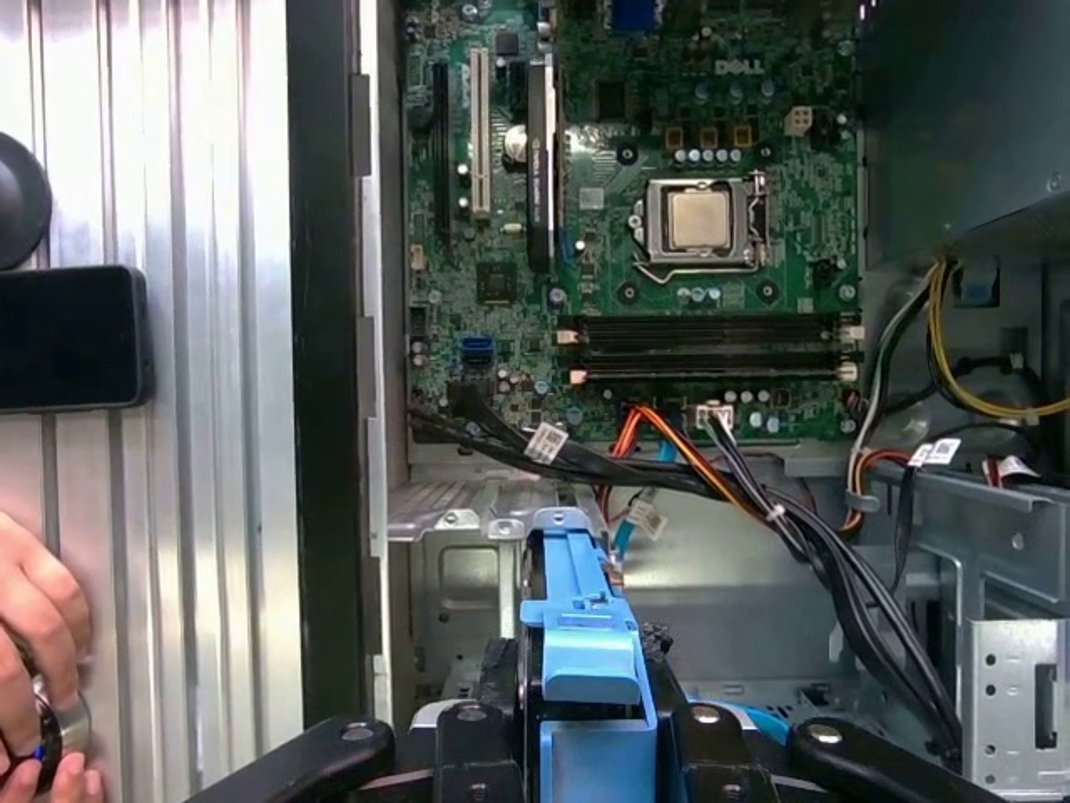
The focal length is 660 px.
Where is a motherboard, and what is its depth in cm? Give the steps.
Position in the image: (632, 168)
Endpoints: (407, 221), (858, 221)
Size in pixels = 858 - 407 = 451 px
Real size ≈ 24.4 cm
Distance = focal length × real size / size in pixels = 660 × 24.4 / 451 = 35.7 cm
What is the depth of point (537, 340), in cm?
35.5
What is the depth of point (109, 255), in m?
0.375
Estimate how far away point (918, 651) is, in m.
0.263
